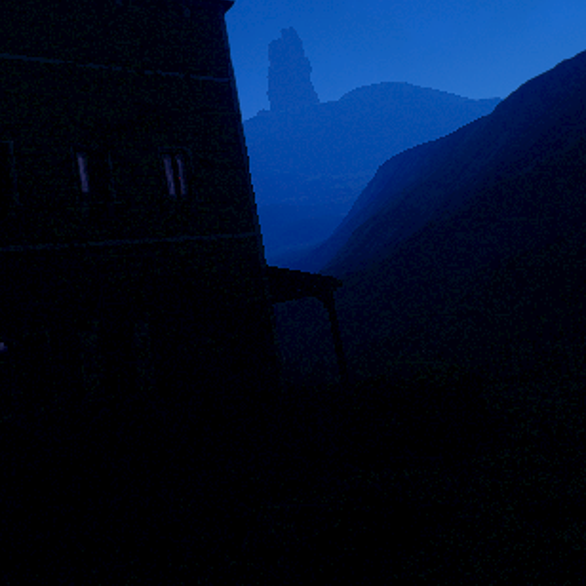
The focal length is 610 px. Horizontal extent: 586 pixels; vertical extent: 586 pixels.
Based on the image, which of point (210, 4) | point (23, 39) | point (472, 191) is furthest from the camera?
point (472, 191)

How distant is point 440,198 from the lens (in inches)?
2026

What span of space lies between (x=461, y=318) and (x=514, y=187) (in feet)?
40.6

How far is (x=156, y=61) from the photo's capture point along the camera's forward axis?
13855 mm

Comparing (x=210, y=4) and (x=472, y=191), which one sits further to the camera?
(x=472, y=191)

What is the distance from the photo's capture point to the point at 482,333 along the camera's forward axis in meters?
21.3

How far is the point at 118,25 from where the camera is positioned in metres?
13.4

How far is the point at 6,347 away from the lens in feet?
37.1

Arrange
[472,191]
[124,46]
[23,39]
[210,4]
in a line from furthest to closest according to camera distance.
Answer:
[472,191]
[210,4]
[124,46]
[23,39]

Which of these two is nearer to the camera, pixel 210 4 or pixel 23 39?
pixel 23 39

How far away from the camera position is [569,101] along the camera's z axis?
136ft

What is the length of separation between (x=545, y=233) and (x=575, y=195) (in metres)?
2.21

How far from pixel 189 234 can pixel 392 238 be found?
35223 mm

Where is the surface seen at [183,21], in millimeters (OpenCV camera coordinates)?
(-2704, -6707, 14465)

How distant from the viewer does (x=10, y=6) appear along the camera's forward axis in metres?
12.0

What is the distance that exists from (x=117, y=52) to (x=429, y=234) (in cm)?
2569

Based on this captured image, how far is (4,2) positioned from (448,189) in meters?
45.5

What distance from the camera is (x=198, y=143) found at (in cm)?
1425

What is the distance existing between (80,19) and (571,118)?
34510mm

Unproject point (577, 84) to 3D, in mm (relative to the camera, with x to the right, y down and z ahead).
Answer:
(20636, -15220, 44576)

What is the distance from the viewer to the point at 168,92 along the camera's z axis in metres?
13.9

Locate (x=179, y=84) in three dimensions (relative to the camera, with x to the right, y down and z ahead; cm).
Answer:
(-272, -501, 1415)
